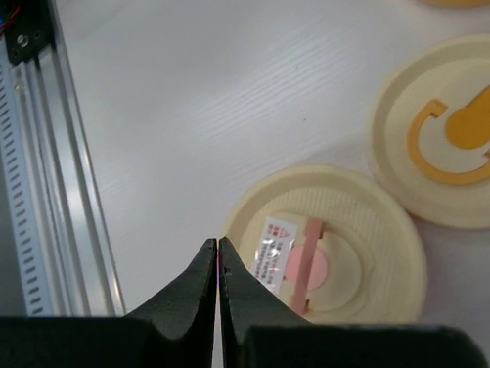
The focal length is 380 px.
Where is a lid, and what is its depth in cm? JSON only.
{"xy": [455, 148], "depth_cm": 22.0}
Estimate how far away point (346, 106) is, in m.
0.27
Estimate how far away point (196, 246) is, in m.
0.32
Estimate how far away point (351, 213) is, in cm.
20.5
